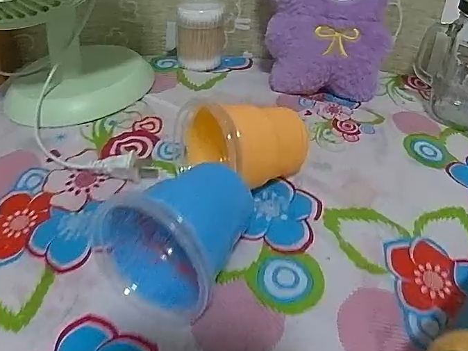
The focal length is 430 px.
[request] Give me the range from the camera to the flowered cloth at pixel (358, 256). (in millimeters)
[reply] 288 millimeters.
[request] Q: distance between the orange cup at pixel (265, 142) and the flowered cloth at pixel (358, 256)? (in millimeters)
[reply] 99 millimeters.
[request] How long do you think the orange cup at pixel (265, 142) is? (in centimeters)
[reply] 9.5 centimeters.
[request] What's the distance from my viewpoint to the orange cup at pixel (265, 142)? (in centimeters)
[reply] 28.1 centimeters.
